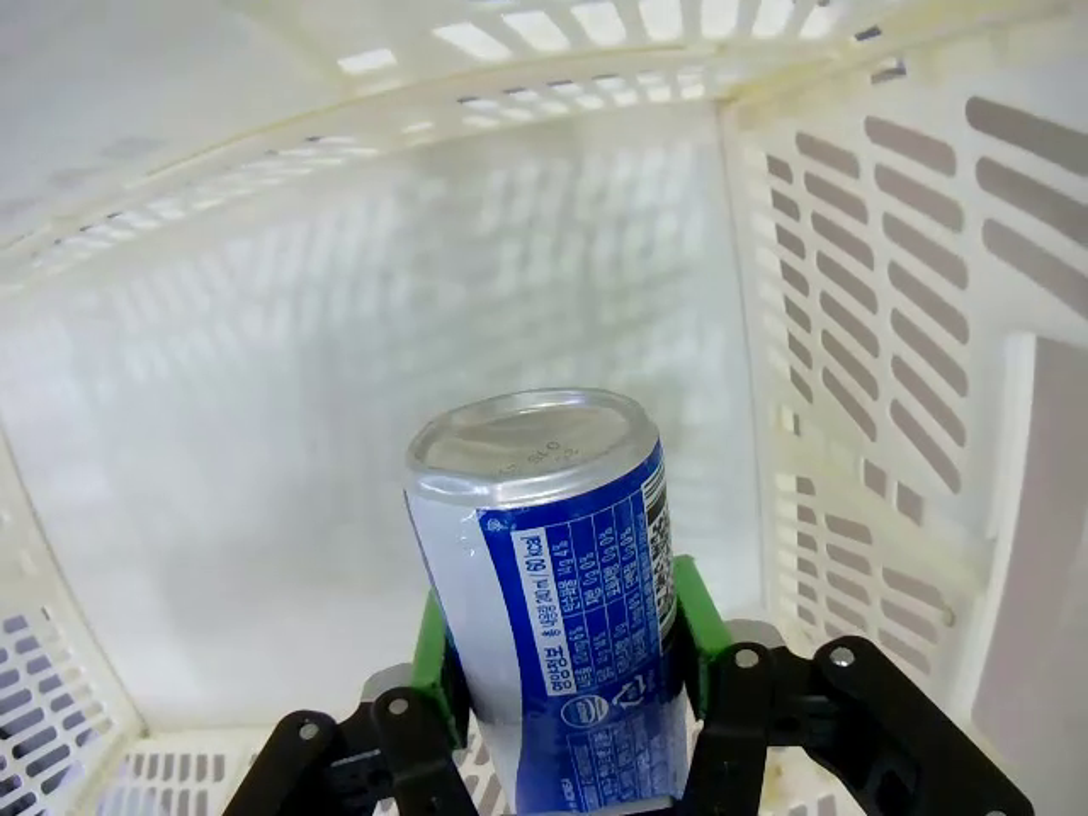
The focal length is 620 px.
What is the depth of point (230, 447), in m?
0.215
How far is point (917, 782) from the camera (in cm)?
6.7
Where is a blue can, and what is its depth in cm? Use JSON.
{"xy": [553, 595], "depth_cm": 10.3}
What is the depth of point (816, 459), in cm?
19.5
